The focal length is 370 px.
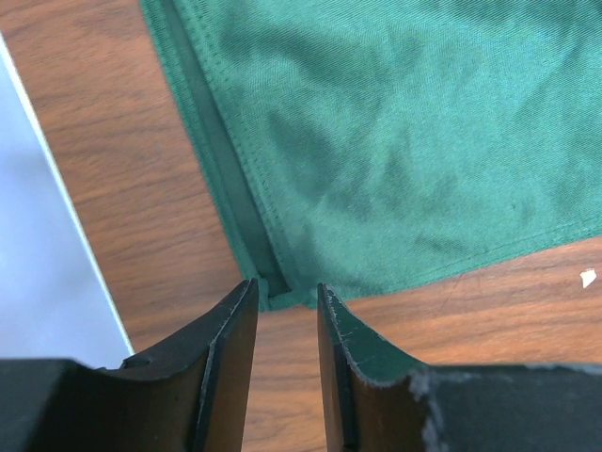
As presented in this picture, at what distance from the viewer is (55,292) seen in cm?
17.2

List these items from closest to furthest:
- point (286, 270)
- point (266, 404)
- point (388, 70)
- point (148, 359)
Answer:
point (148, 359) < point (388, 70) < point (286, 270) < point (266, 404)

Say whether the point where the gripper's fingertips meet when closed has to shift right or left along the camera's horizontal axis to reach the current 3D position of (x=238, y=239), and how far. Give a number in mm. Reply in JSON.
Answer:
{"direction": "left", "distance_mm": 22}

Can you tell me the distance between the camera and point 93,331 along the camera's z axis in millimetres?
180

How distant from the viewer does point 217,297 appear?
0.569 ft

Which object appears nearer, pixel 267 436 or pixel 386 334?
pixel 386 334

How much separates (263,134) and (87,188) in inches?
3.15

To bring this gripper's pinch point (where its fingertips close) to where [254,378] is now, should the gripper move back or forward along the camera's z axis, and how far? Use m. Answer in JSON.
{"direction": "forward", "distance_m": 0.041}

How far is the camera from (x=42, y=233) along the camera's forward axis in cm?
16.2

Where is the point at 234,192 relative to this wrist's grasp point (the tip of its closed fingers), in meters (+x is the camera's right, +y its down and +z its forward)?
(-0.023, -0.040, 0.008)

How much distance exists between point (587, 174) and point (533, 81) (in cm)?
4.7

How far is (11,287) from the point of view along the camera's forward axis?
0.17 meters

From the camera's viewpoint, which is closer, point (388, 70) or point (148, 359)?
point (148, 359)

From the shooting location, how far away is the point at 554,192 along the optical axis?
15.6 centimetres

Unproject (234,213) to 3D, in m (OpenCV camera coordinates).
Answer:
(-0.031, -0.007, 0.159)

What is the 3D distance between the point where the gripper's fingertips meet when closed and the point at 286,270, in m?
0.02

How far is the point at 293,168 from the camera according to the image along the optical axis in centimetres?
15.2

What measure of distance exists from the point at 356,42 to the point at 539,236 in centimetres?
11.6

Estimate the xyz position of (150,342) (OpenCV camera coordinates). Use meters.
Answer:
(-0.078, 0.056, 0.182)

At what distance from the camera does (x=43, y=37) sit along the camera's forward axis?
136 mm

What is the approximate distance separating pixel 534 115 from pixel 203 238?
14.7 cm

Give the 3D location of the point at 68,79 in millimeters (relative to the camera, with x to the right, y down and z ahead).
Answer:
(-93, -58, 141)

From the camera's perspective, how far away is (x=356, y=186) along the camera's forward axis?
0.15m

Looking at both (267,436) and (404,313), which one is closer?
(404,313)

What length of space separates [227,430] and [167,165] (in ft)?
0.35

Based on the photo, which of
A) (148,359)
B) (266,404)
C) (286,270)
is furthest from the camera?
(266,404)

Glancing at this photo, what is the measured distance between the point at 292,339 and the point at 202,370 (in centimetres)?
11.8
